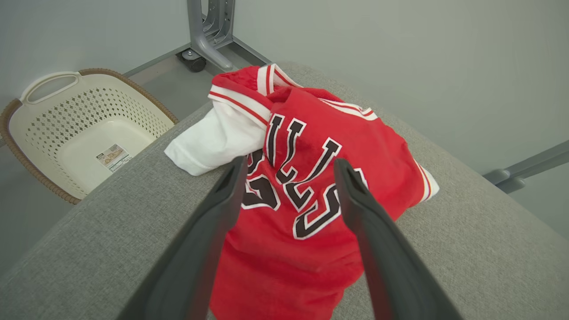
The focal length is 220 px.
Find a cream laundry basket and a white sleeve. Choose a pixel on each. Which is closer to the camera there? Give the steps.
Cream laundry basket: at (76, 132), depth ≈ 50.4 cm
White sleeve: at (226, 136), depth ≈ 19.6 cm
Depths: 19.6 < 50.4
Closer to the camera: white sleeve
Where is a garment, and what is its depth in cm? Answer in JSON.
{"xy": [289, 267], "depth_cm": 15.0}
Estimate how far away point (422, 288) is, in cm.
5.3
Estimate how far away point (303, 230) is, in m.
0.152
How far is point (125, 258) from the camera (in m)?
0.163
